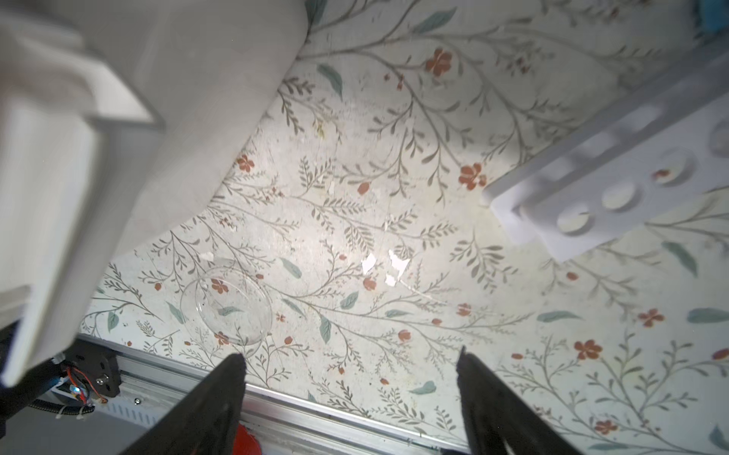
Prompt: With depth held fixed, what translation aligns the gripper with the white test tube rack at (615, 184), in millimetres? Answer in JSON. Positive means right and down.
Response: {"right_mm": 134, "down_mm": -45}

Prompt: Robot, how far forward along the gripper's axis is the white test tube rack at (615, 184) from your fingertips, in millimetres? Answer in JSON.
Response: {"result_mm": 59}

